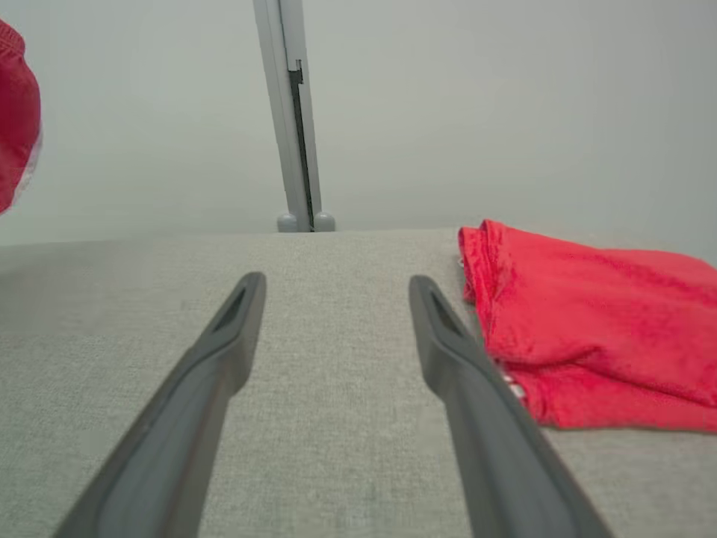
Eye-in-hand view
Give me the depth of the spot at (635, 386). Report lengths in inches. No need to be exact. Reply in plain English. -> The spot at (635, 386) is at a depth of 8 inches.
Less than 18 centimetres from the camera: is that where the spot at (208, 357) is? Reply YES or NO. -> YES
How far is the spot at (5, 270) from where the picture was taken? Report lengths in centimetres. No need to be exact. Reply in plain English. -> Along the camera's viewing axis, the spot at (5, 270) is 36 centimetres out.
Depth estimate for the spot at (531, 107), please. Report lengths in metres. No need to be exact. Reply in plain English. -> The spot at (531, 107) lies at roughly 0.56 metres from the camera.
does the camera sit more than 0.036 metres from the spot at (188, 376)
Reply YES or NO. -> YES
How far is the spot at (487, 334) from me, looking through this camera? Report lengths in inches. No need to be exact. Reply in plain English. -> In camera coordinates, the spot at (487, 334) has a depth of 9 inches.
